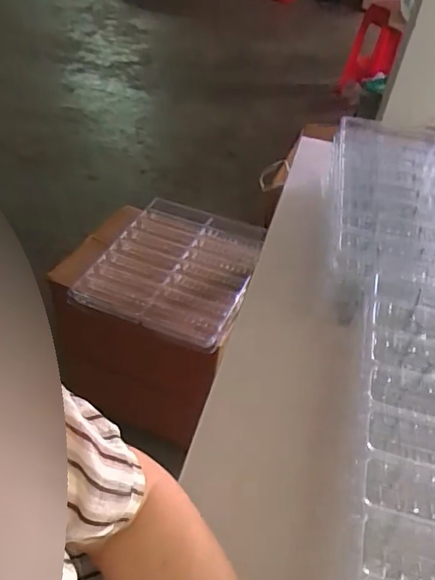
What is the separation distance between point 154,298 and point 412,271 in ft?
1.92

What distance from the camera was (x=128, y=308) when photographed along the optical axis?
3.333 ft

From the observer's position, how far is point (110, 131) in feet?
8.58

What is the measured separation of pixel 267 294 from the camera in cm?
71.6

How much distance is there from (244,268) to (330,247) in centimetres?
51.2

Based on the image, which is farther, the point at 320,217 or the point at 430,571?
the point at 320,217

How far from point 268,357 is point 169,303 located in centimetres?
46.0

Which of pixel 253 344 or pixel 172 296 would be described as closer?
pixel 253 344

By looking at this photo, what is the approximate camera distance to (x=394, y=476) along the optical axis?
399mm

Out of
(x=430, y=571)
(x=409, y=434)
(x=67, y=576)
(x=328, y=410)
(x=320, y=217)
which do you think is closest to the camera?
(x=67, y=576)

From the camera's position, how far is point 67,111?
107.09 inches

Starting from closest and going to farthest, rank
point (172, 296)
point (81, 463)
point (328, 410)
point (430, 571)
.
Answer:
point (81, 463) → point (430, 571) → point (328, 410) → point (172, 296)

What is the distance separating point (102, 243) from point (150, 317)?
0.951ft

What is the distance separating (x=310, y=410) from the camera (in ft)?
1.77

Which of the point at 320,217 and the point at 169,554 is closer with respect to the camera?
the point at 169,554

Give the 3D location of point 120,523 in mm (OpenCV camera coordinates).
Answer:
(-77, 184, 349)

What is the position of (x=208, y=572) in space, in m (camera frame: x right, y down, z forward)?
(-0.007, 0.224, 0.343)

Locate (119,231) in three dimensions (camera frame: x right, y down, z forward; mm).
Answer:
(-236, -134, 1174)

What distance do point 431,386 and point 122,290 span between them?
2.387ft

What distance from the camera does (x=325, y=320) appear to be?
62.9 cm

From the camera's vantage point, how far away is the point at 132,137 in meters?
2.56

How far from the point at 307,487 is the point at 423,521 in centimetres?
13.7

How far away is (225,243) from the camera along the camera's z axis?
47.80 inches
